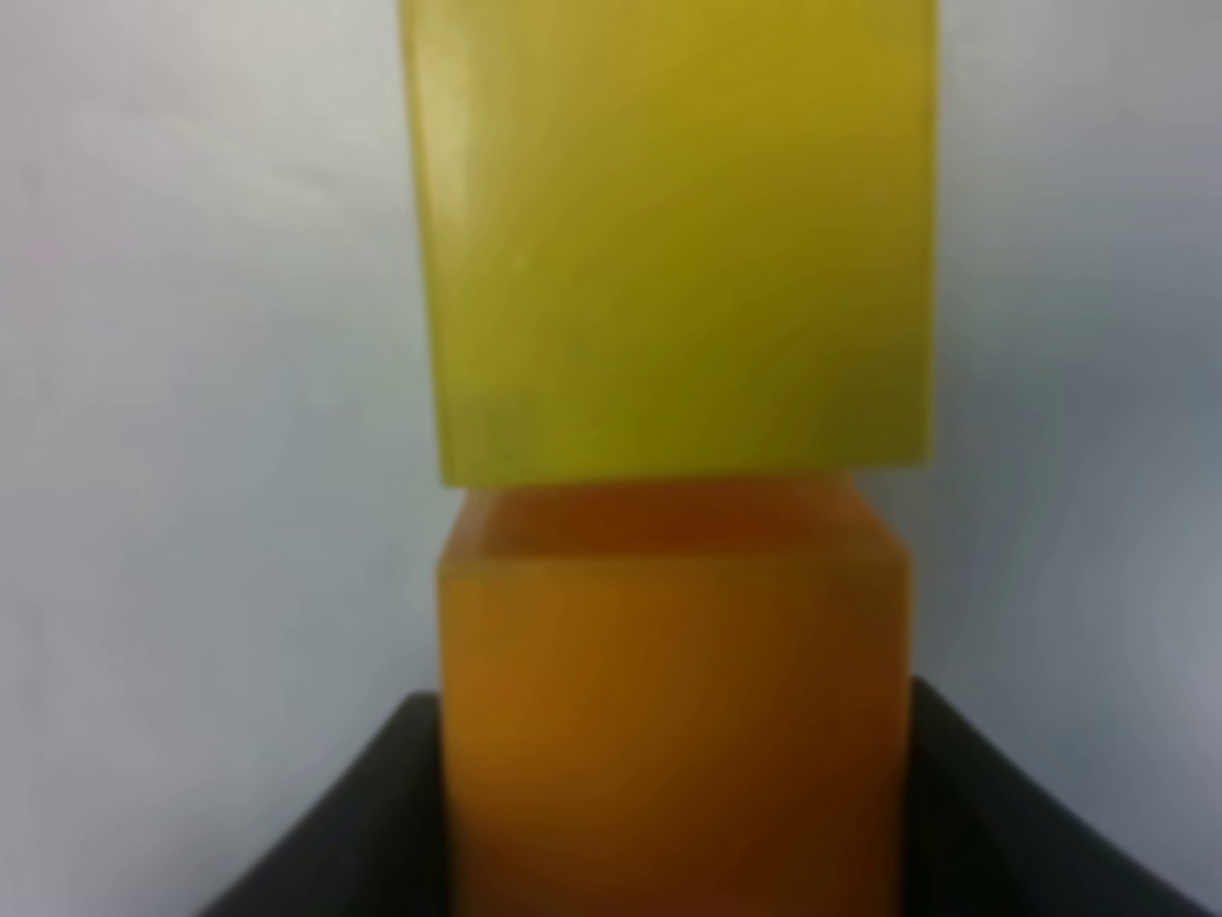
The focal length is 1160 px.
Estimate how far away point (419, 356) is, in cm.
12.9
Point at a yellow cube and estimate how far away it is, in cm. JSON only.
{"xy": [674, 228], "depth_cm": 8.6}
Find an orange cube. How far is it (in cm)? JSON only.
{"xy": [674, 707], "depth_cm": 9.9}
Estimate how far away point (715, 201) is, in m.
0.09
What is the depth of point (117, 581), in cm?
13.1
